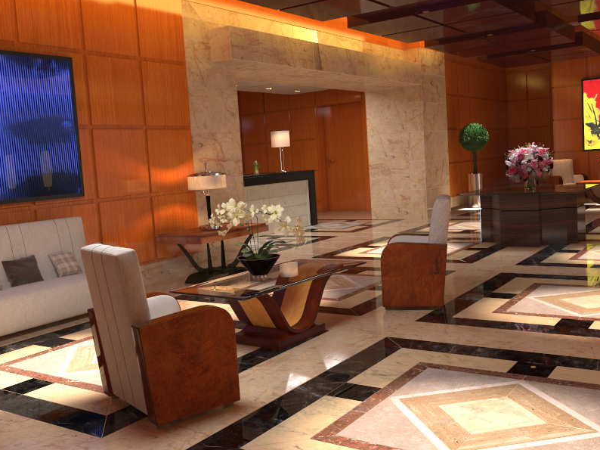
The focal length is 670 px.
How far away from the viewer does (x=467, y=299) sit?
6144mm

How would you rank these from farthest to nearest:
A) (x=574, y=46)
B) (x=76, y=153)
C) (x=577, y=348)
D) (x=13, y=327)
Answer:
(x=574, y=46), (x=76, y=153), (x=13, y=327), (x=577, y=348)

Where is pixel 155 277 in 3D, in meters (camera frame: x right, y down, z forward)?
(-1.75, 0.64, 8.07)

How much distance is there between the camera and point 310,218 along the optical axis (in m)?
13.8

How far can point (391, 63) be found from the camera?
12617 mm

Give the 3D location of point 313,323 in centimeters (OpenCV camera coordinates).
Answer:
(11, 77, 524)

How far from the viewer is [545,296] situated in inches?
240

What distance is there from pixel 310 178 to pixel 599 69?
25.9ft

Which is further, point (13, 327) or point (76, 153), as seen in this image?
point (76, 153)

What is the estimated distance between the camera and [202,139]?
8.77 m

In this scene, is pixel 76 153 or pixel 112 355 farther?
pixel 76 153

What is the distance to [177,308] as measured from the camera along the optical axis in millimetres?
4187

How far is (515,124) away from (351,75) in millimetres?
9845

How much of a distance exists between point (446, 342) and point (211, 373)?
1944 millimetres

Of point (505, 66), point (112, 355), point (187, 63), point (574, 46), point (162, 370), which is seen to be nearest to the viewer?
point (162, 370)

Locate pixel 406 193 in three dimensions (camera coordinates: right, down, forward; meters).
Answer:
(2.25, -0.67, 14.25)

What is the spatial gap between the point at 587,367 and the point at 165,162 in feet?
18.1

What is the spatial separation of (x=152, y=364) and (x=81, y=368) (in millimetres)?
1525

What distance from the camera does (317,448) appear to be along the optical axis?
318 cm

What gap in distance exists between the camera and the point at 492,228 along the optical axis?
9730 mm

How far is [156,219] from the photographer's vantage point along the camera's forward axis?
8010 millimetres

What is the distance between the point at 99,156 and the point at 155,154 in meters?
0.85

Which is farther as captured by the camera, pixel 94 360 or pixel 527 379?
pixel 94 360
